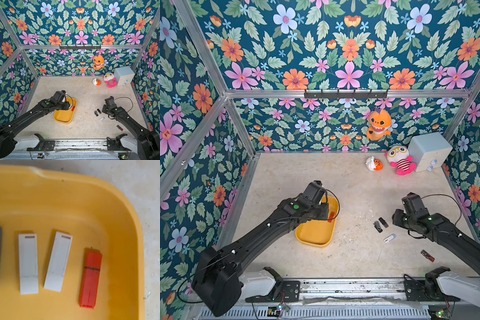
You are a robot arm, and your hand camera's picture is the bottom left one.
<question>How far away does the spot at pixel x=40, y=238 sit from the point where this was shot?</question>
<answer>22.8 cm</answer>
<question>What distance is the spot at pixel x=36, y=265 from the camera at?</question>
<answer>21.8 cm</answer>
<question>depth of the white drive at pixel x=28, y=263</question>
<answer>21.7 cm</answer>
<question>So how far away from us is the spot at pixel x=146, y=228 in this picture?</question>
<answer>24.9 cm</answer>
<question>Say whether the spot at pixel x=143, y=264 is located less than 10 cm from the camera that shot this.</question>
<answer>Nope</answer>
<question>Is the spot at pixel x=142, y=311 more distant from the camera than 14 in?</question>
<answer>Nope</answer>
